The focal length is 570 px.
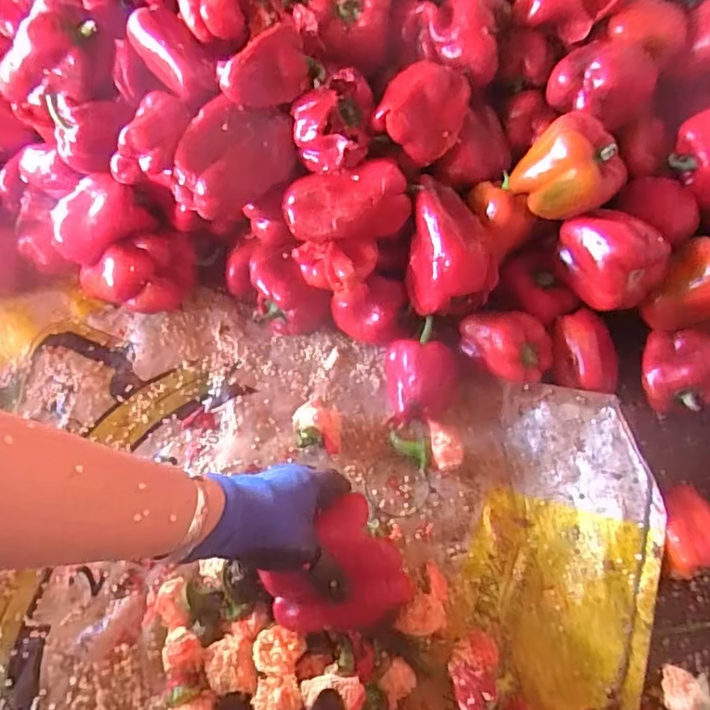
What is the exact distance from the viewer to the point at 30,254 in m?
0.68

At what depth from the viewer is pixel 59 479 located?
295mm

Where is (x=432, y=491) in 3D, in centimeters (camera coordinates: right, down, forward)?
(7.5, 13.1, 55.2)

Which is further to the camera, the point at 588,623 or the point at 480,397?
the point at 480,397

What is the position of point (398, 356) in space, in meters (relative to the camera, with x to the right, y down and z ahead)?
(0.045, 0.001, 0.595)

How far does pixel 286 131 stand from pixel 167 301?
23.3 cm

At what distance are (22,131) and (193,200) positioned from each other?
306mm

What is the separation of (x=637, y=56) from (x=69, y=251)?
62.1 centimetres

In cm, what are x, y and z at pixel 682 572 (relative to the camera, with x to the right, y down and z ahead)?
(26.7, 17.7, 46.5)

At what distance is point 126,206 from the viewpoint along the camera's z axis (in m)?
0.61

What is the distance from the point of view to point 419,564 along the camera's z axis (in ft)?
1.71

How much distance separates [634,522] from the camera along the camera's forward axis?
0.49 metres

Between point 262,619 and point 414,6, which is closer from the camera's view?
point 262,619

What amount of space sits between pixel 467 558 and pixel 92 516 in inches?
13.37

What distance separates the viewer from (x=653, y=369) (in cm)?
56.4

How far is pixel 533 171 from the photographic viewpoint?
1.738 ft

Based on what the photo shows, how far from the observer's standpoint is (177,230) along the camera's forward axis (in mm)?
642

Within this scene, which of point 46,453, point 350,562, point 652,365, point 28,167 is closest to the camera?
point 46,453

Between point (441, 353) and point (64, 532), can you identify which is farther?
point (441, 353)

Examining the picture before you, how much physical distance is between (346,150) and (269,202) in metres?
0.09

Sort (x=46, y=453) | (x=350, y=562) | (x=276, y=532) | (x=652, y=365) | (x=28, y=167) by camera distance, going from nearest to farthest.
(x=46, y=453) < (x=276, y=532) < (x=350, y=562) < (x=652, y=365) < (x=28, y=167)

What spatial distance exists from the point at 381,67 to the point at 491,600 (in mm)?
558

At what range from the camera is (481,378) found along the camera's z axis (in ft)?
1.96
